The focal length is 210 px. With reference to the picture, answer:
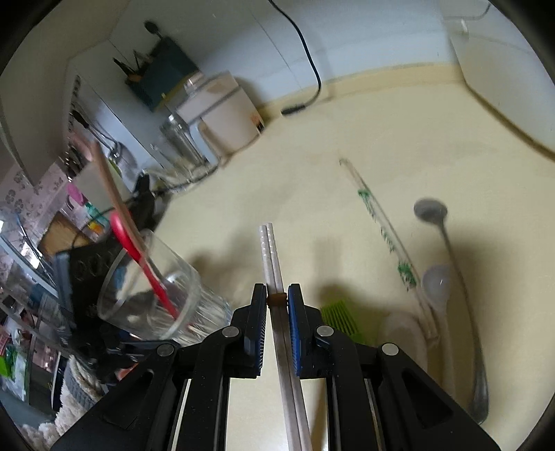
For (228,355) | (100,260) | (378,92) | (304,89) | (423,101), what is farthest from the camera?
(304,89)

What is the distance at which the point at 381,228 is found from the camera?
6.71 inches

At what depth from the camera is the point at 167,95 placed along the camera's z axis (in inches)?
18.60

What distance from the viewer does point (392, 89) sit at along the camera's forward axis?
32.6 centimetres

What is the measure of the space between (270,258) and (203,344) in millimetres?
80

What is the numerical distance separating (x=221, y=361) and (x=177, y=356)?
0.064ft

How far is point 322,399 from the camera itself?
11.1cm

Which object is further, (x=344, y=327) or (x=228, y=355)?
(x=344, y=327)

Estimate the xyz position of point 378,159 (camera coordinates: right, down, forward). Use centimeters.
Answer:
(12.7, -9.4, 22.6)

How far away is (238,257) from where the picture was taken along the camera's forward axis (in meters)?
0.25

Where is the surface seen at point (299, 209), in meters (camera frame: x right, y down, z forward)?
(0.029, -0.032, 0.245)

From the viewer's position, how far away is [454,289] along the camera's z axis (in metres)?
0.11

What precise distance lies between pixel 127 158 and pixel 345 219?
79.1 centimetres

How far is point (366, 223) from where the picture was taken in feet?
0.60

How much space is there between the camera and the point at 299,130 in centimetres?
39.6

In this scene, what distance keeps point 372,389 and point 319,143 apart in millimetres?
334

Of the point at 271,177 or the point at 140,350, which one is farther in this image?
the point at 271,177

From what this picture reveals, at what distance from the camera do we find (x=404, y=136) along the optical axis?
0.23m

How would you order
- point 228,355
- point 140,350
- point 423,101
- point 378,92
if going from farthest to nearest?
point 378,92 > point 423,101 > point 140,350 > point 228,355

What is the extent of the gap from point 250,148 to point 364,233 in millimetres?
377

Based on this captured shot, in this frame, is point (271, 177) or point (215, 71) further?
point (215, 71)

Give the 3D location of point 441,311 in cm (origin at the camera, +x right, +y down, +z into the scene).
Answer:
(11.1, 4.9, 10.4)

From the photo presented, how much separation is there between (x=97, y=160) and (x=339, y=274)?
228mm
